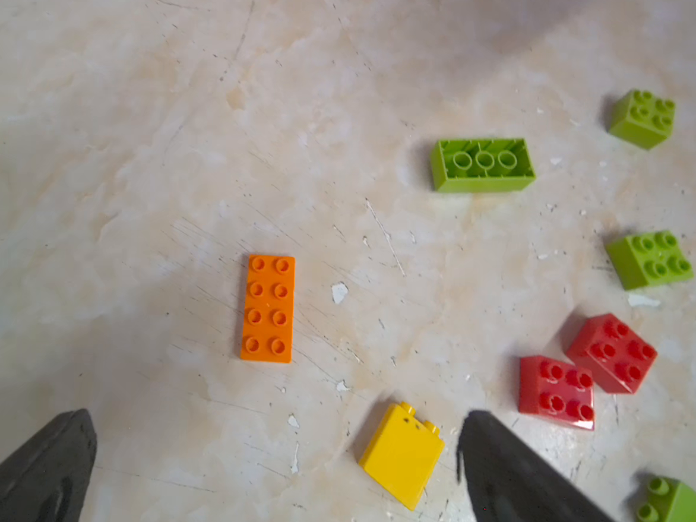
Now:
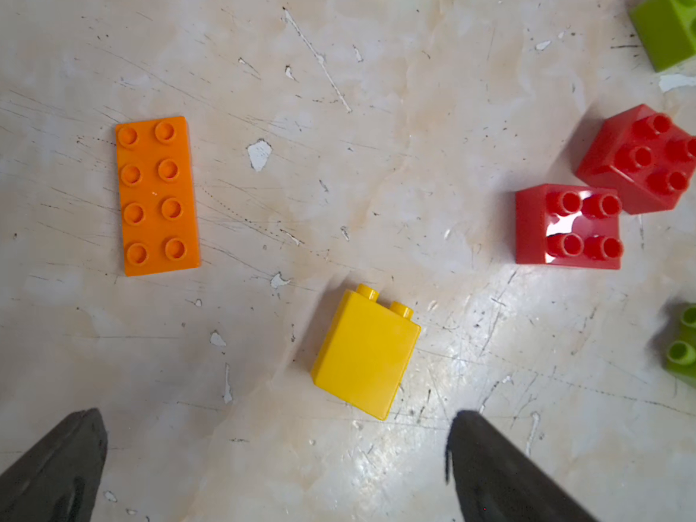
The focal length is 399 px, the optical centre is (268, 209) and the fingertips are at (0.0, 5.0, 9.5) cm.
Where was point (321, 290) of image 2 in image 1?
[372, 400]
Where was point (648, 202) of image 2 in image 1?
[615, 385]
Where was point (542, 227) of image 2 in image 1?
[536, 386]
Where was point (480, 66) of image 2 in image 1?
[498, 262]
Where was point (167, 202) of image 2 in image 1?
[277, 313]
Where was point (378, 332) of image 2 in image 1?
[413, 441]
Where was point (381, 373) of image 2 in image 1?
[412, 475]
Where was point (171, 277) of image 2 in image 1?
[268, 367]
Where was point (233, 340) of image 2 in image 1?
[304, 424]
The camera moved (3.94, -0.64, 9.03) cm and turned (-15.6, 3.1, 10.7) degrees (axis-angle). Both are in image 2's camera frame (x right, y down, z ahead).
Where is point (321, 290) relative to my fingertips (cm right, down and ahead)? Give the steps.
In image 1: (372, 400)
Lens distortion: small
Without the rotation = (372, 400) rotated by (15.6, -3.1, -10.7) degrees = (363, 260)
Shift in x = 363 - 321 = 42 px
Pixels from centre = 363 - 268 = 95 px
Depth = (focal length × move right - pixels from centre × move ahead) / shift = (399 × 3.94 - 95 × 9.03) / 42 = (1572.06 - 857.85) / 42 = 714.21 / 42 = 17.0 cm
Right of the camera ≈ 2.2 cm
Down from the camera ≈ 3.2 cm
Offset = (right, down, depth) - fingertips = (2.2, 3.2, 17.0) - (0.0, 5.0, 9.5) = (2.2, -1.8, 7.5) cm
Would the fingertips close on that exact spot? no
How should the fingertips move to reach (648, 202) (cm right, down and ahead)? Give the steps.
In image 1: (615, 385)
Lens distortion: small
Without the rotation = (615, 385) rotated by (15.6, -3.1, -10.7) degrees = (576, 205)
Shift in x = 576 - 648 = -72 px
Pixels from centre = 576 - 268 = 308 px
Depth = (focal length × move right - pixels from centre × move ahead) / shift = (399 × 3.94 - 308 × 9.03) / (-72) = (1572.06 - 2781.24) / (-72) = -1209.18 / (-72) = 16.8 cm
Right of the camera = (x - centre x) × depth / focal length = (648 - 268) × 16.8 / 399 = 16.0 cm
Down from the camera = (y - centre y) × depth / focal length = (202 - 209) × 16.8 / 399 = -0.3 cm
Offset = (right, down, depth) - fingertips = (16.0, -0.3, 16.8) - (0.0, 5.0, 9.5) = (16.0, -5.3, 7.3) cm
Would the fingertips close on that exact spot? no
